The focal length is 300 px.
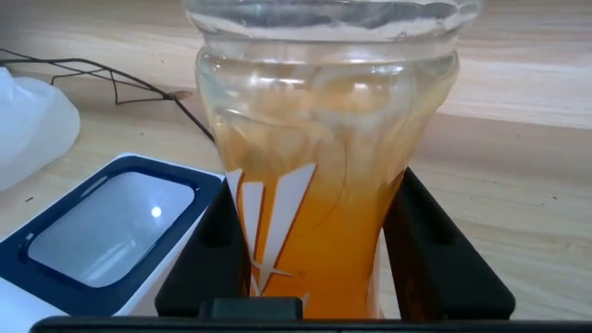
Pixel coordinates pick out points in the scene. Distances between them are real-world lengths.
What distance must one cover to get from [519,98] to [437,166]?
0.553 ft

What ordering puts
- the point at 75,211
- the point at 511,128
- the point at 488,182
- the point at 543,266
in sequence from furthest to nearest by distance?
1. the point at 511,128
2. the point at 488,182
3. the point at 543,266
4. the point at 75,211

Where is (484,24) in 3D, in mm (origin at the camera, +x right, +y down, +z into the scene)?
(223, -167, 351)

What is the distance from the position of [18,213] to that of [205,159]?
17.0cm

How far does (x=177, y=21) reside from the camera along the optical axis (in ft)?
1.550

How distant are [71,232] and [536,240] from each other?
32.6 centimetres

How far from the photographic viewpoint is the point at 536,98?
0.371m

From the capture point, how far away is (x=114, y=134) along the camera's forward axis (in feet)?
1.299

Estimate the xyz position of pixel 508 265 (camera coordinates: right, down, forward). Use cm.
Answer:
(16.0, 7.4, 22.4)

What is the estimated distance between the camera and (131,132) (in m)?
0.401

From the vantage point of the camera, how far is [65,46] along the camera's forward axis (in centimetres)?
57.3

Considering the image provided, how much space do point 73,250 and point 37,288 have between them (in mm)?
23

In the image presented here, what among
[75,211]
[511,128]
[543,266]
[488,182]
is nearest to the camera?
[75,211]

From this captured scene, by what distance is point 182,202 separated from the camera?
0.173m

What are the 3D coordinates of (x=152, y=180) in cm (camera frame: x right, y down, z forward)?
(-8.8, 0.9, 18.7)

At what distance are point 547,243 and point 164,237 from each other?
0.284 m

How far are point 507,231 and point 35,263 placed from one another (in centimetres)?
32.0

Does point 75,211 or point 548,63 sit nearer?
point 75,211

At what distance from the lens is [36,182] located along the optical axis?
0.297 m

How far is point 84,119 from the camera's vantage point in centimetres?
43.0

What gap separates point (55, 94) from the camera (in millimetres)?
335

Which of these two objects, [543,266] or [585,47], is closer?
[543,266]
